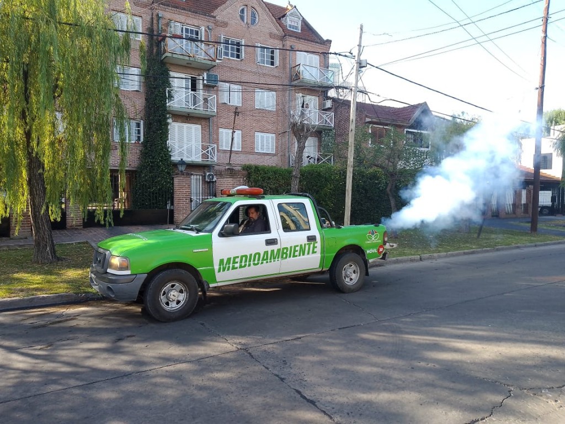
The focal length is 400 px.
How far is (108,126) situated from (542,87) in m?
18.1

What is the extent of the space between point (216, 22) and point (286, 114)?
708 centimetres

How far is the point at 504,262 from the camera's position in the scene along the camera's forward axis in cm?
1112

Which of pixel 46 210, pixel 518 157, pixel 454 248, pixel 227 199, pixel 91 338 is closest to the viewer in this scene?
pixel 91 338

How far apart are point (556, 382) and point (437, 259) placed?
822 cm

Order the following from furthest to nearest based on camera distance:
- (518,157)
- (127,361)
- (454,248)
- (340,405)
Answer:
(518,157), (454,248), (127,361), (340,405)

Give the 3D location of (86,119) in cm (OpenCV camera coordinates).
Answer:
(-428, -202, 876)

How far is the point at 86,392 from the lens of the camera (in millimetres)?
3658

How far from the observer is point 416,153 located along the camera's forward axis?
15180 millimetres

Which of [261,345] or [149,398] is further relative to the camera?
[261,345]

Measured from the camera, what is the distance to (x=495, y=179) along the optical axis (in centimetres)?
1567

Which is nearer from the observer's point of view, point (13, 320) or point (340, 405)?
point (340, 405)

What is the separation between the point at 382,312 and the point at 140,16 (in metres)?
22.5

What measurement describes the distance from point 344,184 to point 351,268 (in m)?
11.3

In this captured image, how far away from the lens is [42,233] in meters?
9.41

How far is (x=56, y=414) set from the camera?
10.8ft

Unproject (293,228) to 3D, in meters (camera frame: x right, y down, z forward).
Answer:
(0.18, 0.28, 6.81)

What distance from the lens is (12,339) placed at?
511 centimetres

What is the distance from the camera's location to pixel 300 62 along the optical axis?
89.3 ft

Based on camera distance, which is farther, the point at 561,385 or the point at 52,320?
the point at 52,320

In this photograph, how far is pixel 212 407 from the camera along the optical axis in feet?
11.1

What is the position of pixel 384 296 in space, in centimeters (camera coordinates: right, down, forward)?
(185, 152, 724)

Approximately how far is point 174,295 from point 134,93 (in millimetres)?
19707
